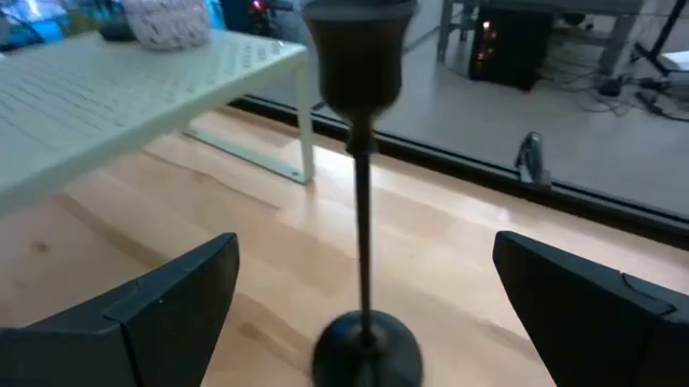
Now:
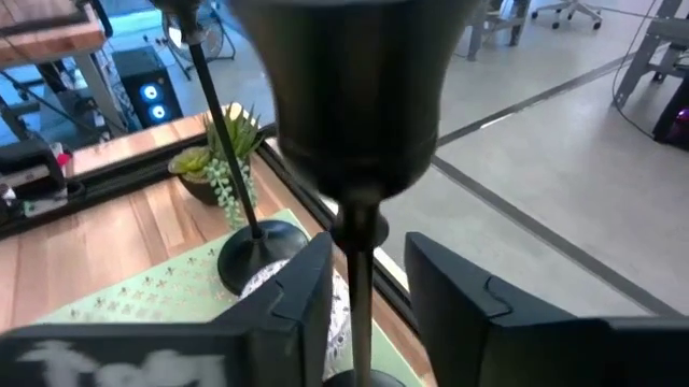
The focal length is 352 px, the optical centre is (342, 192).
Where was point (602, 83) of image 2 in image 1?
[429, 46]
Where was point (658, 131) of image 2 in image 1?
[470, 72]
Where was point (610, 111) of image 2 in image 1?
[438, 65]
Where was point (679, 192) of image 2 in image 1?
[494, 110]
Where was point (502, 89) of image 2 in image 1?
hidden
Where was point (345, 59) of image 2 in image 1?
moved
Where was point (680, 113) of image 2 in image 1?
[480, 55]
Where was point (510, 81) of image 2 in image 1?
hidden
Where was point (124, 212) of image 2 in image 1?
out of view
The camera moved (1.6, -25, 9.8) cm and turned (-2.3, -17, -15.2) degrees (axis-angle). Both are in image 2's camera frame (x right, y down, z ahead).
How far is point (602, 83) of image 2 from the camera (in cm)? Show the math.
Same point in image 1: (429, 46)
Lens distortion: small
Without the rotation = (429, 46) rotated by (2.3, 17, 15.2) degrees = (600, 54)
Parallax in y = 54 − 83 = -29 px
Pixels from centre = 54 − 192 = -138 px
Depth = (focal length × move down − pixels from centre × move ahead) / parallax = (352 × (-25) − (-138) × 9.8) / (-29) = (-8800 − (-1352.4)) / (-29) = -7447.6 / (-29) = 256.8 cm
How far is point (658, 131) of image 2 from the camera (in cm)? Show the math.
Same point in image 1: (470, 72)
Lens distortion: small
Without the rotation = (470, 72) rotated by (2.3, 17, 15.2) degrees = (647, 93)
Parallax in y = 93 − 131 = -38 px
Pixels from centre = 93 − 192 = -99 px
Depth = (focal length × move down − pixels from centre × move ahead) / parallax = (352 × (-25) − (-99) × 9.8) / (-38) = (-8800 − (-970.2)) / (-38) = -7829.8 / (-38) = 206.0 cm
